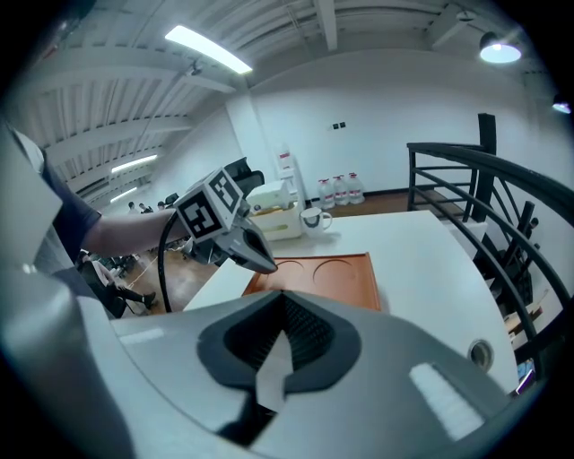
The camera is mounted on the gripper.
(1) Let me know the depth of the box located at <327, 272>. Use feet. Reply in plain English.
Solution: The distance between the lens and the box located at <327, 272> is 0.8 feet.
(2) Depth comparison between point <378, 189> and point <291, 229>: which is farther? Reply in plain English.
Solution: Comparing point <291, 229> and point <378, 189>, the more distant object is point <378, 189>.
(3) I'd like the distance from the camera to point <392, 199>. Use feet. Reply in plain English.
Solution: The depth of point <392, 199> is 6.5 feet.
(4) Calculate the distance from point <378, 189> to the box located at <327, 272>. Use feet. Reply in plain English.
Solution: From point <378, 189> to the box located at <327, 272> it is 8.5 feet.
